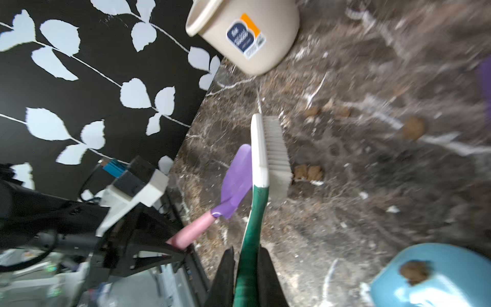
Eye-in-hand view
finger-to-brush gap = 0.074 metres
